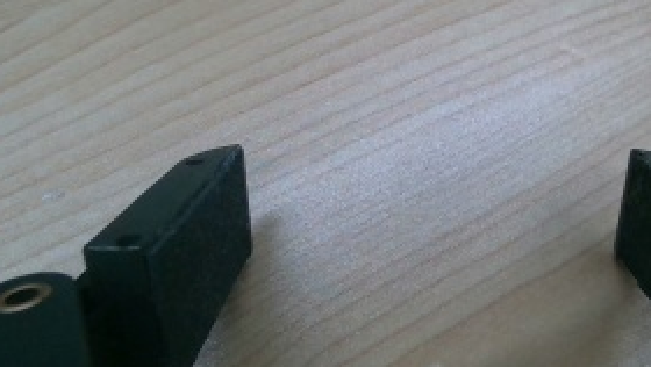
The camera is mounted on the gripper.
Q1. Of the spot at pixel column 122, row 252 and the spot at pixel column 594, row 161, which is a longer way from the camera? Reply in plain English.
A1. Comparing how far the spot at pixel column 122, row 252 and the spot at pixel column 594, row 161 are from the camera, the farther is the spot at pixel column 594, row 161.

Q2. Of the spot at pixel column 122, row 291 and the spot at pixel column 189, row 49, which is a longer way from the camera? Reply in plain English.
A2. Comparing how far the spot at pixel column 122, row 291 and the spot at pixel column 189, row 49 are from the camera, the farther is the spot at pixel column 189, row 49.

Q3. How far from the camera would you say the spot at pixel column 401, row 351 is? Reply in plain English.
A3. From where the picture was taken, the spot at pixel column 401, row 351 is about 97 mm away.

Q4. Give an estimate of the distance between the spot at pixel column 594, row 161 and the spot at pixel column 122, row 291. Reply in plain English.
A4. Measured in 3D, the distance from the spot at pixel column 594, row 161 to the spot at pixel column 122, row 291 is 98 mm.

Q5. Distance between the spot at pixel column 189, row 49 and the spot at pixel column 401, row 351 please
Reply in plain English.
A5. In the real scene, the spot at pixel column 189, row 49 and the spot at pixel column 401, row 351 are separated by 87 mm, point to point.

